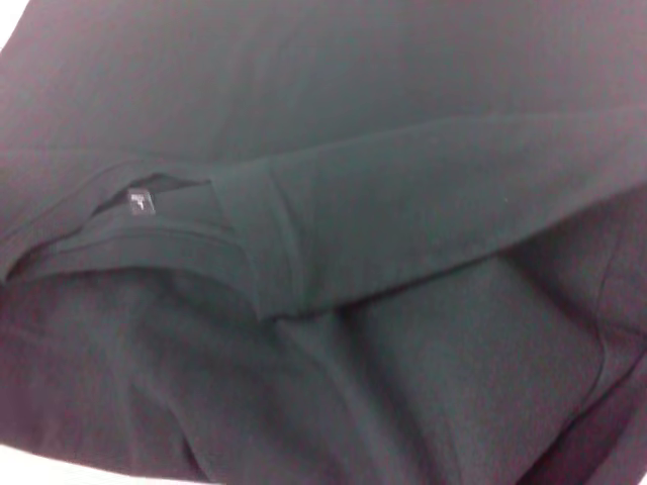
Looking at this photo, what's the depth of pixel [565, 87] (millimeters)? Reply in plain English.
Depth: 298 mm.

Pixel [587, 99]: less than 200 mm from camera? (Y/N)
N

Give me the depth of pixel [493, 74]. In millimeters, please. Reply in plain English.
Roughly 316 mm.

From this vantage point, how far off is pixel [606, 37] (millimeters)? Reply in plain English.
Around 303 mm.

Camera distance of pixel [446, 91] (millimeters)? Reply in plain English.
It's about 321 mm away.

